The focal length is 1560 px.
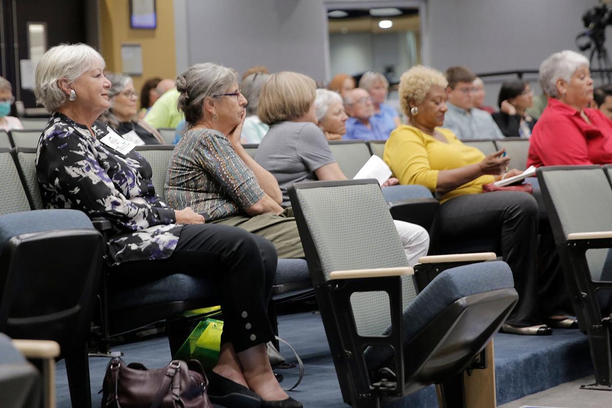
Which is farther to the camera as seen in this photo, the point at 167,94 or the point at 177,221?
the point at 167,94

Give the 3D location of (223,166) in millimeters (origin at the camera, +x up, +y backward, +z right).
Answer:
(118, -4968, -262)

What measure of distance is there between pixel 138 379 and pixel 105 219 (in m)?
0.46

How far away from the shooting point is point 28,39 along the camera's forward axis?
47.5 ft

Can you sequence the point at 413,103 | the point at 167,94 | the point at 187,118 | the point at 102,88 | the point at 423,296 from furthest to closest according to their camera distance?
the point at 167,94
the point at 413,103
the point at 187,118
the point at 102,88
the point at 423,296

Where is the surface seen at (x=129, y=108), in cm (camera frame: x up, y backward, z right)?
(51, -836, -95)

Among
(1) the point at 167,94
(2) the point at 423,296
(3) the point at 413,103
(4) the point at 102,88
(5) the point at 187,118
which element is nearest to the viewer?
(2) the point at 423,296

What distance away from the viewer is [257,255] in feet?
14.2

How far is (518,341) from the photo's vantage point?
6.14 metres

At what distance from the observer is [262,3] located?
16577 millimetres

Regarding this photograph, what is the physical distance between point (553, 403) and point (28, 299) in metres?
2.43

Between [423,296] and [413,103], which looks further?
[413,103]

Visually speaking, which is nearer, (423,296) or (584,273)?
(423,296)

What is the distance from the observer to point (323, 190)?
4262 millimetres

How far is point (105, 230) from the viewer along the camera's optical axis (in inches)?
164

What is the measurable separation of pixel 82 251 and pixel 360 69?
15.1 metres

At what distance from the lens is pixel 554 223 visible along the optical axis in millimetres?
5685

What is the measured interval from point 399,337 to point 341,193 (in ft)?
2.37

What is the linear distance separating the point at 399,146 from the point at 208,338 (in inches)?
100

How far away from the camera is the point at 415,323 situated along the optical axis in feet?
12.6

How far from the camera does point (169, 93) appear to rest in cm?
1006

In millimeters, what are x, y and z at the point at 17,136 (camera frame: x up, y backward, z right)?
(280, -6463, -1191)

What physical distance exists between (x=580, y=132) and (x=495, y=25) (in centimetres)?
1122
